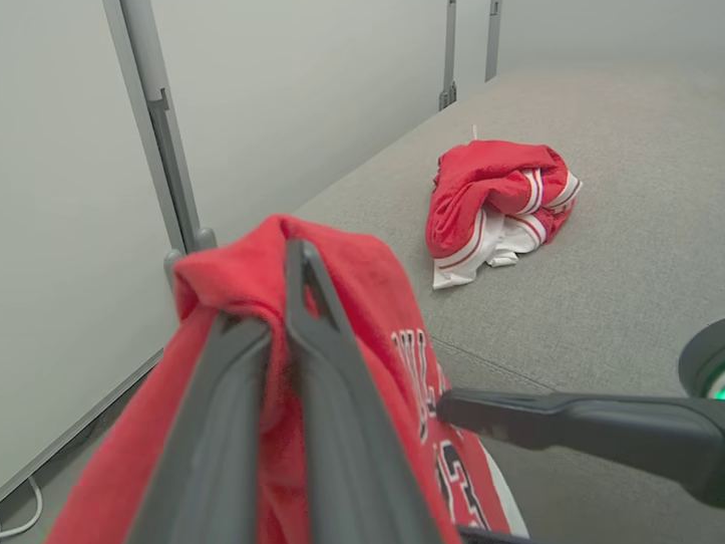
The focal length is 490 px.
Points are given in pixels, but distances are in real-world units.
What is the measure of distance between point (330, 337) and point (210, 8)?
80.8 cm

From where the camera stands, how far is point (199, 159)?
80.2 cm

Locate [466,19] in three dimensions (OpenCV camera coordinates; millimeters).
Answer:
(303, -727, 1393)

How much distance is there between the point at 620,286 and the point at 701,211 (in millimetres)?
187

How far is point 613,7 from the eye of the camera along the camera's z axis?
1197mm

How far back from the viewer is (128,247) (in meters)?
0.724

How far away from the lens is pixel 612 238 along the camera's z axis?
545 mm

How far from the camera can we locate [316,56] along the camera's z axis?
0.978 meters

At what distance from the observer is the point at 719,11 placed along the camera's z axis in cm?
109.4

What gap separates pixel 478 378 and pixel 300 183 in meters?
0.717

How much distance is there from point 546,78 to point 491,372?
813 mm

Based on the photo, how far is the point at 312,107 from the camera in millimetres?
1022

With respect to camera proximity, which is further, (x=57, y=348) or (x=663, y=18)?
(x=663, y=18)

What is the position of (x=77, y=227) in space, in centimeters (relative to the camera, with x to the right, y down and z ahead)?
(-39.7, -6.0, 63.6)

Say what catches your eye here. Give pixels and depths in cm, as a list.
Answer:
- red cloth (252, 276): 8.5 cm

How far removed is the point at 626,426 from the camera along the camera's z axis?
0.140m

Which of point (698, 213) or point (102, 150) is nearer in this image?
point (698, 213)

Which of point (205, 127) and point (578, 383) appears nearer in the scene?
point (578, 383)
